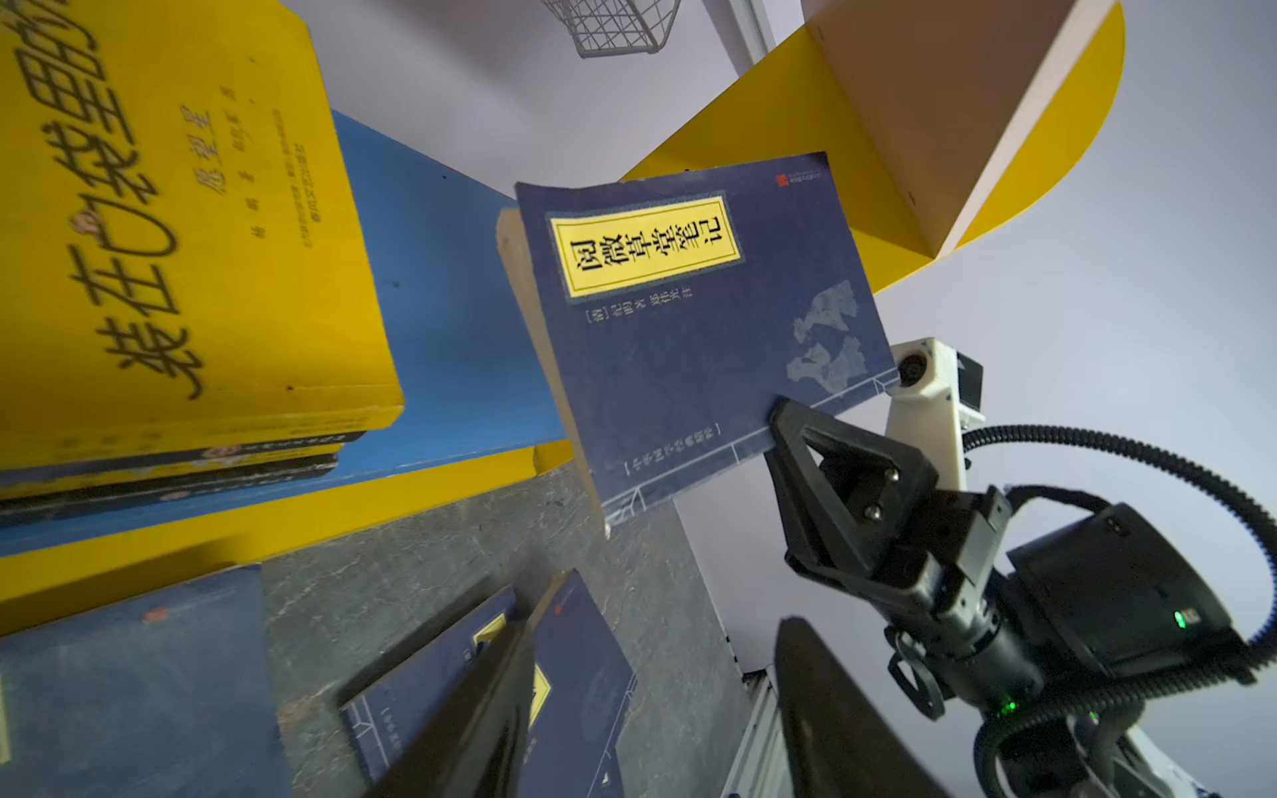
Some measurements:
- how wide is the pale-yellow title label at x=632, y=247, more than 0.68 in? Write 1 for yes and 0 for no.
- 1
- please estimate depth for the navy book at x=689, y=284
- 7.4 in
- Is the breadth of the navy book at x=689, y=284 smaller than 10 in? Write 1 for yes and 0 for no.
- 1
- distance camera the yellow book at x=193, y=317
- 4.4 in
- What's the depth to the pale-yellow title label at x=632, y=247?
- 7.0 in
